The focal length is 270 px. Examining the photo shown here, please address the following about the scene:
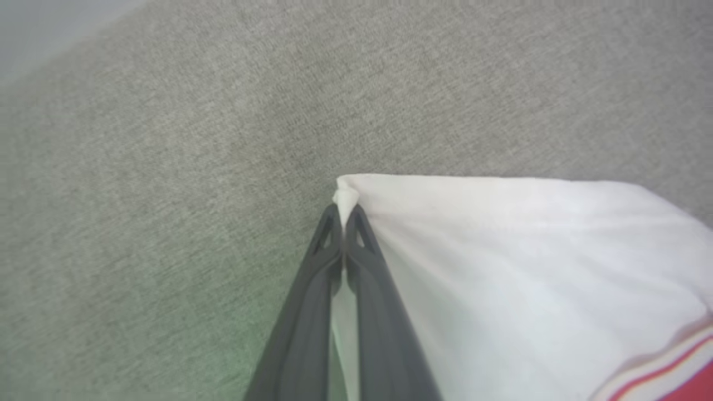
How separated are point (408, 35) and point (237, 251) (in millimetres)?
101

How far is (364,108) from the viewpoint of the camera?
99mm

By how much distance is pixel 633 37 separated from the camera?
103mm

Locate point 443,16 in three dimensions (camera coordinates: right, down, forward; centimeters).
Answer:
(3.3, -6.6, 10.2)

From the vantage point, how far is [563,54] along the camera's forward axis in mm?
102

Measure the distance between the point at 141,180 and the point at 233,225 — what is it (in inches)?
1.52

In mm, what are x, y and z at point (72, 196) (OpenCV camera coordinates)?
(-106, 2, 97)

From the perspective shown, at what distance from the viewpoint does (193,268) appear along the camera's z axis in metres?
0.095

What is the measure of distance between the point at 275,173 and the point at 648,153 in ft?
0.467

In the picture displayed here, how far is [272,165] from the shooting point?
9.7cm

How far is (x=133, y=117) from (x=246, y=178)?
51 millimetres

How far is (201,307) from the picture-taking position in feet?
0.309

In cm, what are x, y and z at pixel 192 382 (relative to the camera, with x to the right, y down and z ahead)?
(-5.8, 6.9, 9.3)

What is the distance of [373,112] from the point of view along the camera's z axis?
0.099 m

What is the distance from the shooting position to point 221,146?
3.86 inches

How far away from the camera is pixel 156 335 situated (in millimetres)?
94

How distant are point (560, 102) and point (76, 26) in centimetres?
19.4

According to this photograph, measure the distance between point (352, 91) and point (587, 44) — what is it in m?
0.094
